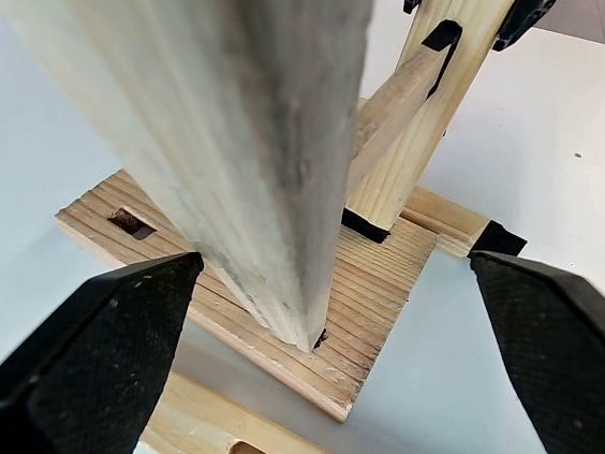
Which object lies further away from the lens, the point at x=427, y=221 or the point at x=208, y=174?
point at x=427, y=221
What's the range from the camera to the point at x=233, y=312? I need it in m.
0.184
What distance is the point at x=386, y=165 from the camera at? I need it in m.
0.189
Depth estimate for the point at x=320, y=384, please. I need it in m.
0.163
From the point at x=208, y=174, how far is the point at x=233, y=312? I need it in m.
0.132
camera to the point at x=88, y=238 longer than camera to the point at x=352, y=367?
yes
